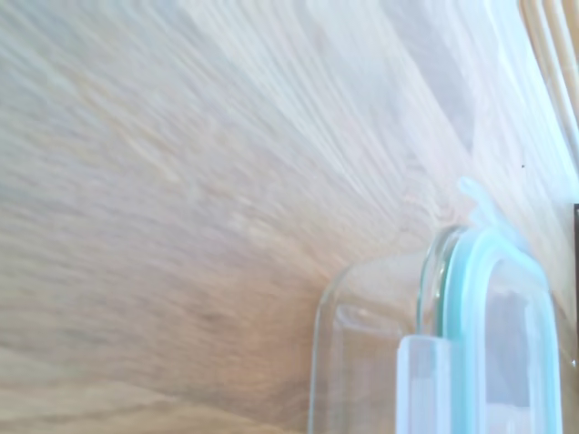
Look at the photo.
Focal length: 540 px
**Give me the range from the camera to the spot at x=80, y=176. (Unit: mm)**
It's roughly 128 mm from the lens.

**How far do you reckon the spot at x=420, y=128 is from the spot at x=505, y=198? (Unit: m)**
Around 0.184 m, point to point.

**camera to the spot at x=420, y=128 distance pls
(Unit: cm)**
Somewhere near 31.0 cm.

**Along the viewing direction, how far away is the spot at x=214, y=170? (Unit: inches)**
Roughly 6.5 in.

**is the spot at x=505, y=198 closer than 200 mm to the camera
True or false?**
false

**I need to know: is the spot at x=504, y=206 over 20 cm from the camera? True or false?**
true

